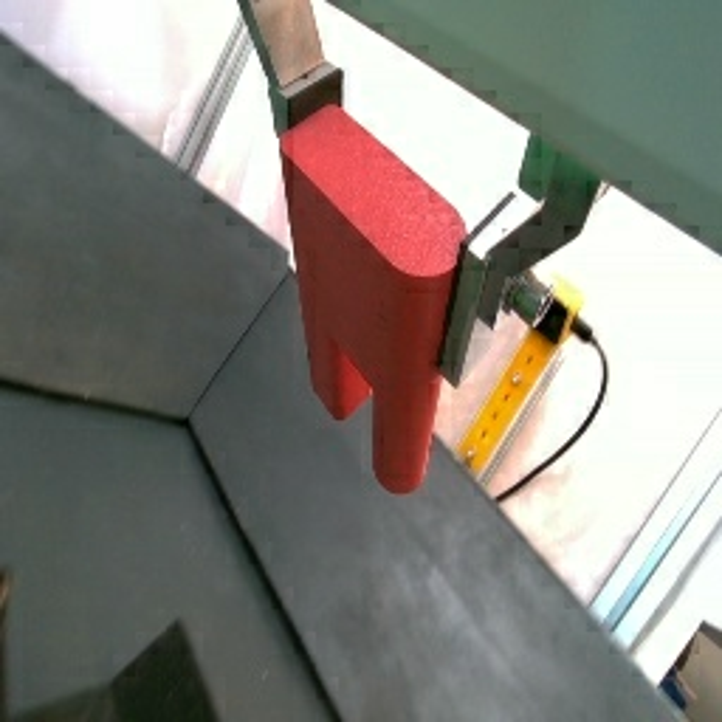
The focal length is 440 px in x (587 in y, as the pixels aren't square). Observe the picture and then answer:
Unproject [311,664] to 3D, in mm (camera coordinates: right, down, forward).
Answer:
(-32, 174, 339)

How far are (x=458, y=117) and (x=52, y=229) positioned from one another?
1.757 ft

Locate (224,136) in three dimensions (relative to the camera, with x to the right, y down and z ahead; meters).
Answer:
(-0.272, -0.360, 0.930)

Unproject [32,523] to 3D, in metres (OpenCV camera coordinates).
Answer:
(-0.201, 0.075, 0.274)

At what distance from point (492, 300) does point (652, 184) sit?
44 millimetres

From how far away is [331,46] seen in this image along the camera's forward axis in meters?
0.812

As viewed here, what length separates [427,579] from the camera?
1.228 ft

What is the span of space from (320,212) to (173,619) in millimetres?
260

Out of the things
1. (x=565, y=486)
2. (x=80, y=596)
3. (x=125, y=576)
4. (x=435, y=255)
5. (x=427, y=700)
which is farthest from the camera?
(x=565, y=486)

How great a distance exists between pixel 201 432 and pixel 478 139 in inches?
18.90

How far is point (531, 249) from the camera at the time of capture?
0.098m

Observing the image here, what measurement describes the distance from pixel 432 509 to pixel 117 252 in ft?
1.136

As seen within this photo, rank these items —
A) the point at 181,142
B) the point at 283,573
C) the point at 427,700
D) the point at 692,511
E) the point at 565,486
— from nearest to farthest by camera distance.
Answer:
the point at 427,700 < the point at 283,573 < the point at 692,511 < the point at 565,486 < the point at 181,142

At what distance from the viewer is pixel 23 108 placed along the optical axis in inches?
14.05

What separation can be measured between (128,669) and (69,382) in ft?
0.691

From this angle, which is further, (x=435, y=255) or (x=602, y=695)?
(x=602, y=695)

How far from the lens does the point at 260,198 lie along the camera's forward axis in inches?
33.92

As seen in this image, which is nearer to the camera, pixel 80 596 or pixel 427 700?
pixel 80 596

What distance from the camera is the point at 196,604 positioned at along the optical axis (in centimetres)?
31.5

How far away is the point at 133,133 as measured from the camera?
1.434ft

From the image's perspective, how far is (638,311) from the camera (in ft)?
1.549

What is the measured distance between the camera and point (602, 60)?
6.1cm

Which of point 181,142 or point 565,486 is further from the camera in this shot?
point 181,142
